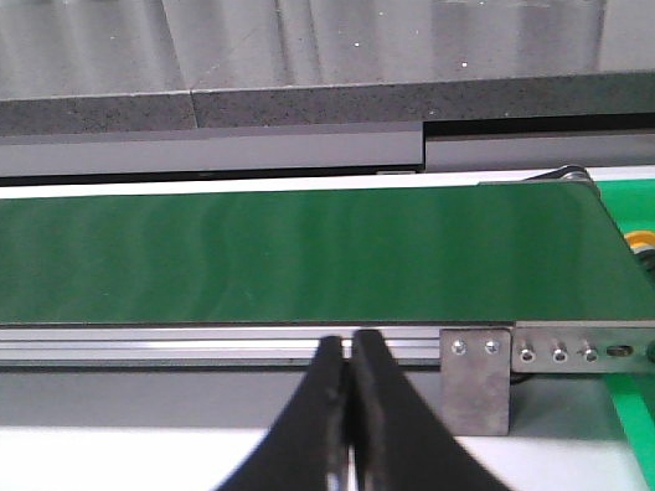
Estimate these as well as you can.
1. What's the minimum gripper opening that fits around the metal bracket at (474, 353) in cm? Round it.
3 centimeters
2. Estimate the camera's range to the metal bracket at (474, 353). Answer in cm. Round it.
29 centimeters
